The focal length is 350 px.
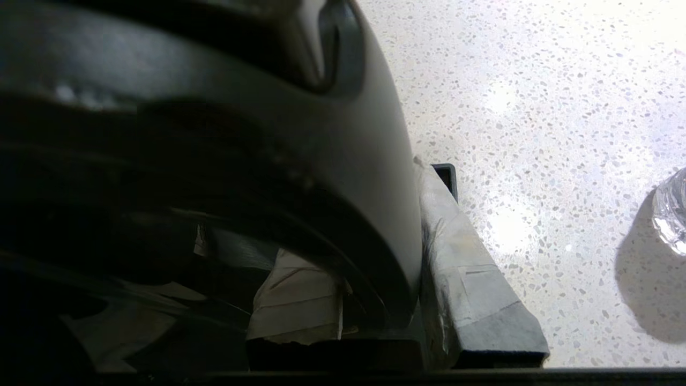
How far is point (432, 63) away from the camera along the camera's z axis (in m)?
0.320

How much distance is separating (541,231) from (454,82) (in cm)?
14.8

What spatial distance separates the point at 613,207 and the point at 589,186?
0.020 m

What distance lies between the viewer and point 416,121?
301 mm

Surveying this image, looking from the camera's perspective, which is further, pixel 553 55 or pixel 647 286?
pixel 553 55

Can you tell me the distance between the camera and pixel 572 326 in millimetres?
220

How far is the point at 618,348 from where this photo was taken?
210 mm

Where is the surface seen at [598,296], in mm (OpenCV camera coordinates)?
(167, 67, 223)

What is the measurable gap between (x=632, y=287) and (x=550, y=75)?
0.575ft

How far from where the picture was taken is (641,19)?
28.9 cm

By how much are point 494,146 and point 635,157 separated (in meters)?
0.097

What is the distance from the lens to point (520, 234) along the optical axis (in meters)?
0.248

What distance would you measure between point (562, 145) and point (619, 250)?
0.085 metres

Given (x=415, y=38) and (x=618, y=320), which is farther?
(x=415, y=38)

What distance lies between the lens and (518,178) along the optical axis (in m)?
0.262

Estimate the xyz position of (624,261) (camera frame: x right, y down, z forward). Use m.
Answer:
(0.187, 0.045, 0.226)

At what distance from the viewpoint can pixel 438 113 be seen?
29.9 cm

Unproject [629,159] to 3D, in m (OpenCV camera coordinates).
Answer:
(0.209, -0.025, 0.249)

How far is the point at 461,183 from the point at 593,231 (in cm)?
9.5

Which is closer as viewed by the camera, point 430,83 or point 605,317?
point 605,317

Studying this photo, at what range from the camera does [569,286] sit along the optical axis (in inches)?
9.01
